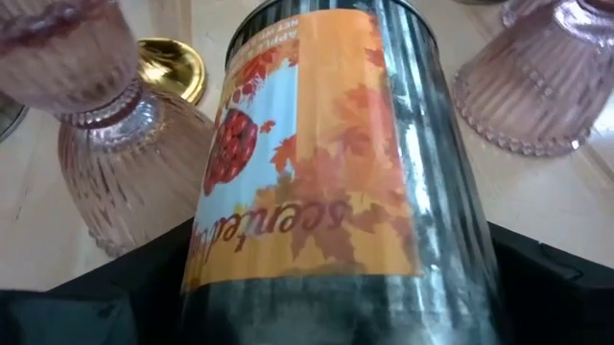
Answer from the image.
* **the candle tin seen at column 331, row 153 z-depth:** 6.7 centimeters
* **straight-line distance the candle tin seen at column 331, row 153 to the surface at column 400, row 245:** 2.3 centimeters
* **far object the surface at column 564, row 176 vs the surface at column 301, row 65:** the surface at column 564, row 176
* **depth of the surface at column 474, row 99:** 15.5 centimeters
